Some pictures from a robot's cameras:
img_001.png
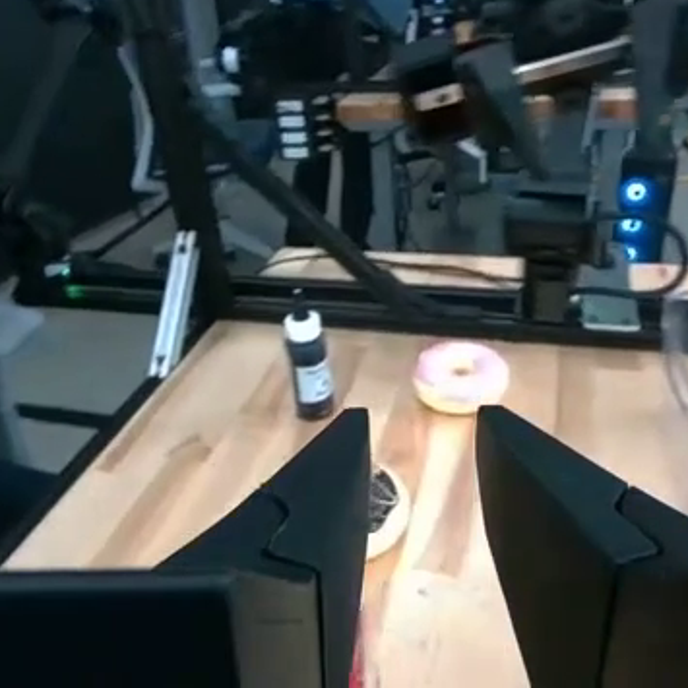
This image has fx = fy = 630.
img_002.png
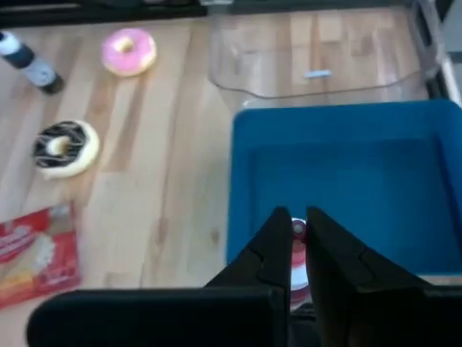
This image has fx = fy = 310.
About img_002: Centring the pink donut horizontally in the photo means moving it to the right.
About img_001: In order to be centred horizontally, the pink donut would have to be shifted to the left.
